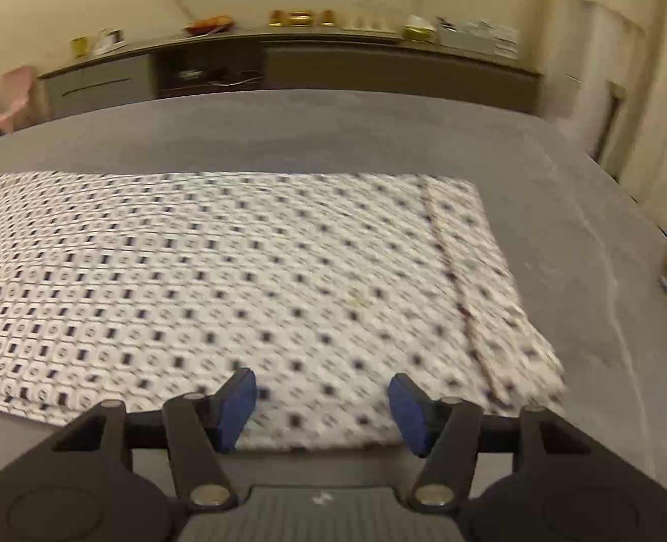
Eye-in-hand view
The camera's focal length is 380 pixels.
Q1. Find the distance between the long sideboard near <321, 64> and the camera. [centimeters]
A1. 136.2 cm.

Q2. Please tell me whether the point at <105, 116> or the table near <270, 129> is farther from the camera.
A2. The point at <105, 116>.

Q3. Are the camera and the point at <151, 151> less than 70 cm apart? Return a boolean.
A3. True

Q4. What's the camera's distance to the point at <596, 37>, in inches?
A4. 43.2 in.

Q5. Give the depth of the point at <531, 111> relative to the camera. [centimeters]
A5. 146.3 cm.

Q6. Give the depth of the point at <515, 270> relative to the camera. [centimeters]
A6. 27.3 cm.

